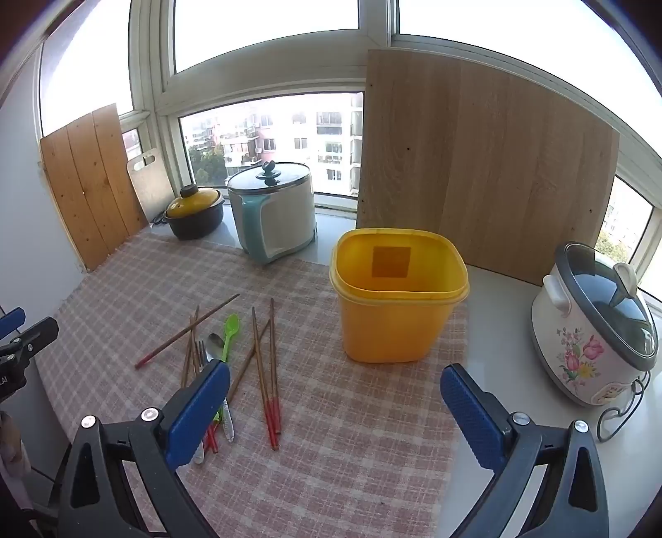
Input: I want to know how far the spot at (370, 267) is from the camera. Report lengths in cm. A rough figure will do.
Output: I'd say 34 cm.
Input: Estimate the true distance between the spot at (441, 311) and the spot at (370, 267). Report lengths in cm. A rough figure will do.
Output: About 13 cm apart.
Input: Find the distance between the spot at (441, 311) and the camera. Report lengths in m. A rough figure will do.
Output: Estimated at 0.24 m.
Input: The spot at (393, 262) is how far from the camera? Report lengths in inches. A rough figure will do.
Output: That's 13 in.
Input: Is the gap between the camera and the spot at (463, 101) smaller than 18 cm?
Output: no
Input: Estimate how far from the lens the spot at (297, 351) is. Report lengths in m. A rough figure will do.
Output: The spot at (297, 351) sits about 0.34 m away.
